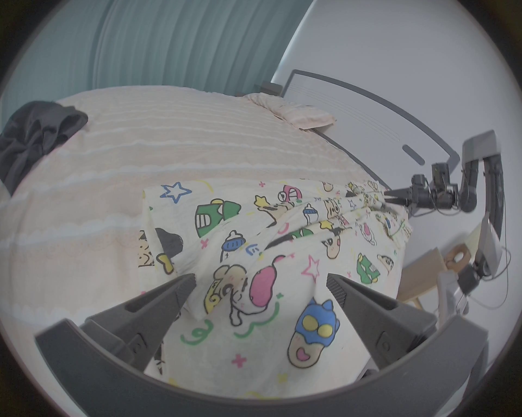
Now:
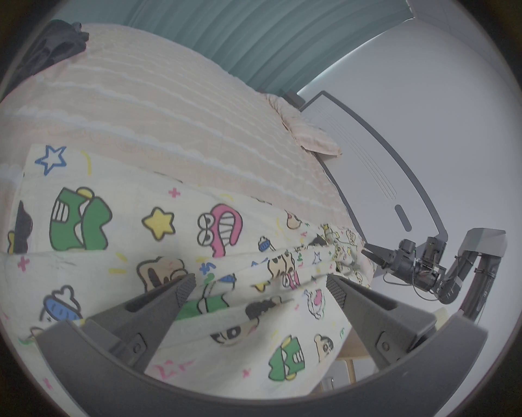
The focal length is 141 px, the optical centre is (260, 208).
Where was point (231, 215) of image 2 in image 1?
[293, 190]
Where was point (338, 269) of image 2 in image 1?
[373, 211]
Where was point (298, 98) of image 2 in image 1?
[275, 85]
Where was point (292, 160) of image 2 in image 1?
[301, 143]
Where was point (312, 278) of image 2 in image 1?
[356, 219]
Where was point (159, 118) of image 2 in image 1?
[207, 149]
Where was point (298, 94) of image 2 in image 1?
[272, 82]
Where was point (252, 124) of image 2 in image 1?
[258, 128]
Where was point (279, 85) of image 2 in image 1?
[252, 82]
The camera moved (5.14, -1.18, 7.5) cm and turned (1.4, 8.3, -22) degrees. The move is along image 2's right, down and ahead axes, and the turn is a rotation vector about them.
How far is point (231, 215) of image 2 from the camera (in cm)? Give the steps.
Same point in image 1: (293, 190)
Lens distortion: small
Corrected for the turn = (293, 190) rotated by (-1.4, -8.3, 22) degrees = (276, 203)
Shift in x = 276 - 231 = 45 px
Pixels from centre = 276 - 260 = 16 px
Depth = (focal length * move right - pixels from centre * move ahead) / shift = (141 * 5.14 - 16 * 7.5) / 45 = (724.74 - 120) / 45 = 604.74 / 45 = 13.4 cm
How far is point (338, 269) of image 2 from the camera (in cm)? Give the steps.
Same point in image 1: (373, 211)
Lens distortion: too large to triangulate
Depth ≈ 25.2 cm
